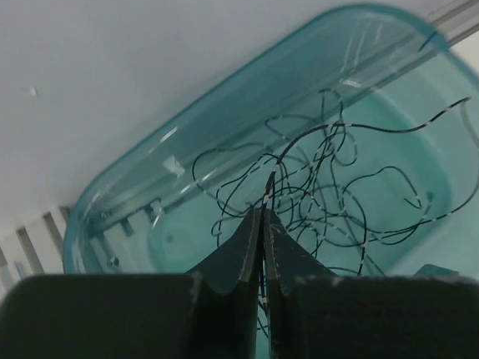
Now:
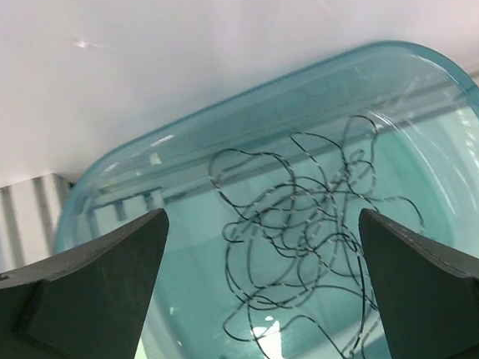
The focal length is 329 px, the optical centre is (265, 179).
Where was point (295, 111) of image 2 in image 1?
[263, 99]
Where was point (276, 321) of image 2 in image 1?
hidden
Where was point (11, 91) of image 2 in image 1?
out of view
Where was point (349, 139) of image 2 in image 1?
[327, 112]
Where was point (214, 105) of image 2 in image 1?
[181, 113]
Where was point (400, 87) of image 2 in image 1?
[362, 50]
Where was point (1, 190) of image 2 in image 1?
[17, 232]
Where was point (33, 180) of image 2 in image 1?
[44, 217]
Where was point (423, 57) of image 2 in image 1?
[377, 15]
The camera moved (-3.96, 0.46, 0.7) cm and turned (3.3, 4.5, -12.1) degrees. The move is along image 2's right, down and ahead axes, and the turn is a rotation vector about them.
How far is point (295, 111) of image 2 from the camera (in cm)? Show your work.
Same point in image 1: (263, 99)
Lens distortion: small
With the camera's turn undone = (263, 99) rotated by (-3.3, -4.5, 12.1) degrees = (252, 117)
Disparity in x = 252 - 295 = -43 px
Pixels from centre = 252 - 265 = -13 px
Depth = (focal length * move right - pixels from centre * move ahead) / disparity = (329 * (-3.96) - (-13) * 0.7) / (-43) = (-1302.84 - (-9.1)) / (-43) = -1293.74 / (-43) = 30.1 cm
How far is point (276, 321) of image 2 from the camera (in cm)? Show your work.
Same point in image 1: hidden, so can't triangulate
Depth by eye: about 30.4 cm
